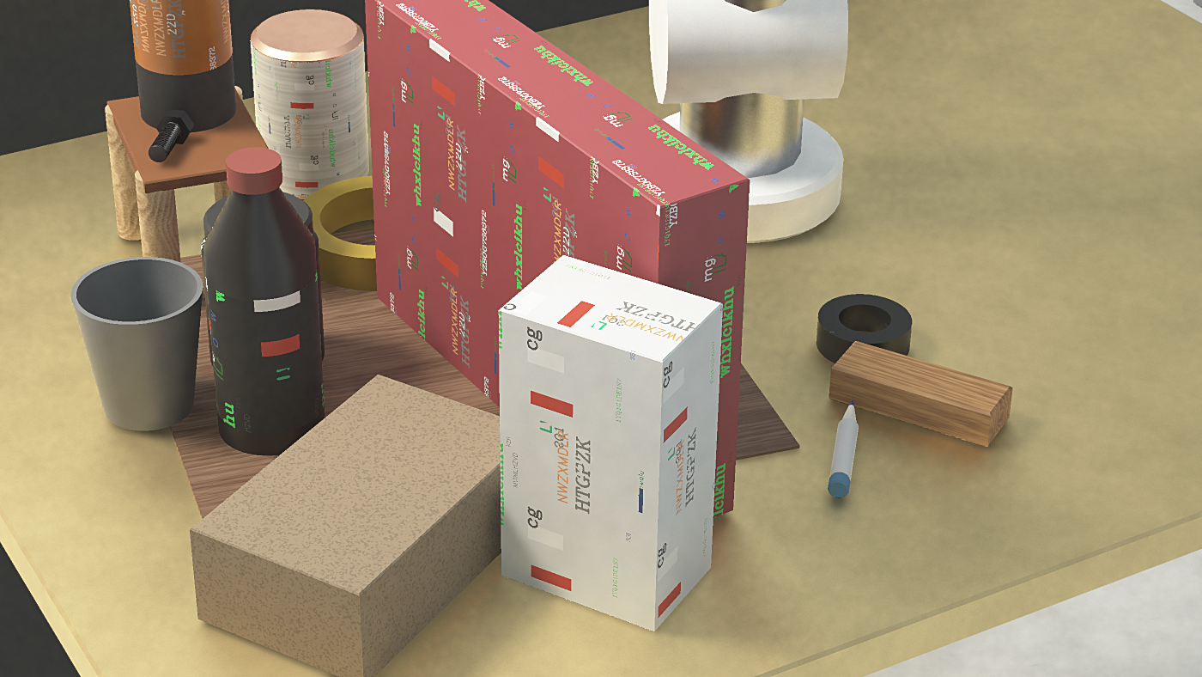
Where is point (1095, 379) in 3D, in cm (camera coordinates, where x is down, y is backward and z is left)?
(2.5, -150.7, -29.7)

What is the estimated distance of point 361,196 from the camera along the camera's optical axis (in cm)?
164.3

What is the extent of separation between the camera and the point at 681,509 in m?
1.28

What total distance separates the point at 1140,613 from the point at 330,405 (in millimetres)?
1315

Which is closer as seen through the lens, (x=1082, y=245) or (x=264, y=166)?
(x=264, y=166)

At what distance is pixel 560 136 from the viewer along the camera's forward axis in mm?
1312

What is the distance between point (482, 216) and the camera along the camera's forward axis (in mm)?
1415

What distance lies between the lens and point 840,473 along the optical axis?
1.40 metres

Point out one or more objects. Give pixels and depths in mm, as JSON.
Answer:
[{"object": "marker", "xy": [843, 454], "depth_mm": 1416}, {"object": "bolt", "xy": [170, 134], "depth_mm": 1528}]

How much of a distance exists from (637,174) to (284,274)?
217 mm

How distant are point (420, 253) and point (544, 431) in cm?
26.0

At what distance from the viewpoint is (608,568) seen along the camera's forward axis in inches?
50.92

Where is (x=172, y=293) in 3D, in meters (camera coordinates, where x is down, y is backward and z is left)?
(-0.026, -1.457, 0.250)

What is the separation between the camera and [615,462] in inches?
49.44

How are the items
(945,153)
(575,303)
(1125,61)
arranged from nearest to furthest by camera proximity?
(575,303) → (945,153) → (1125,61)

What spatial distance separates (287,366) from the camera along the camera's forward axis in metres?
1.40

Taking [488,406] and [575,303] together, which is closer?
[575,303]

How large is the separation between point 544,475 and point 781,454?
20.1 cm
